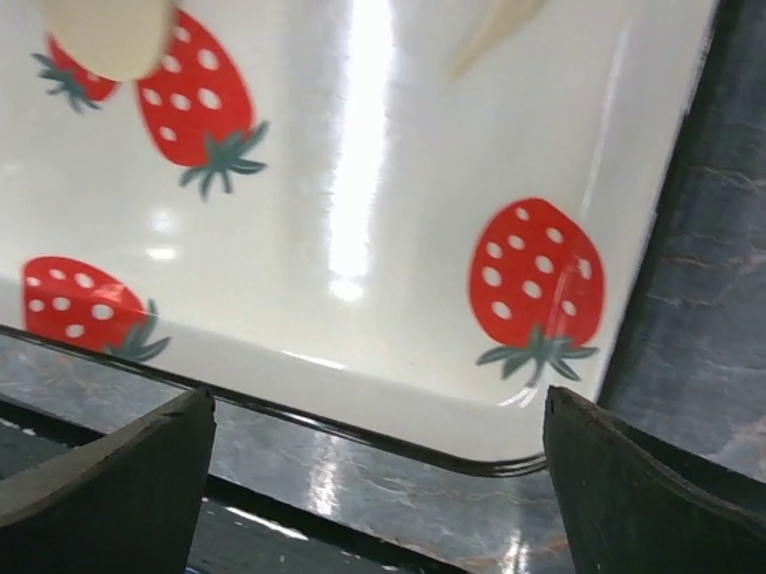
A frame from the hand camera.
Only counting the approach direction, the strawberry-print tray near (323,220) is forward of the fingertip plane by 0.08 metres.
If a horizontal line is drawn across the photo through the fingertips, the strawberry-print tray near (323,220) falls above it.
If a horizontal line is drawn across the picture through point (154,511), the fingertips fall above it.
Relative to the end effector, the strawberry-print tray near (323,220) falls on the left.
